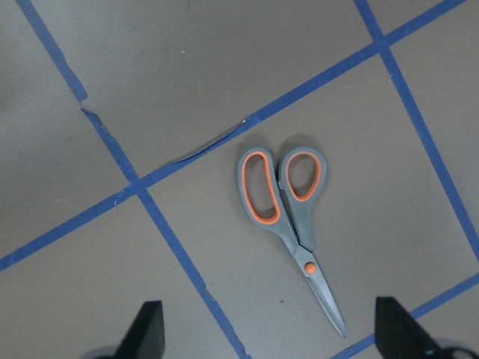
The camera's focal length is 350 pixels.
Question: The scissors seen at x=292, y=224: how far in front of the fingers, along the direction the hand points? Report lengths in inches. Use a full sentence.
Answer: The forward distance from the fingertips along the gripper's pointing direction to the scissors seen at x=292, y=224 is 5.8 inches.

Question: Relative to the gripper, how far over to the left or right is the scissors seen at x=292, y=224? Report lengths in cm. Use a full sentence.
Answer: The sideways correction needed to align the end effector with the scissors seen at x=292, y=224 is 3.2 centimeters to the right.

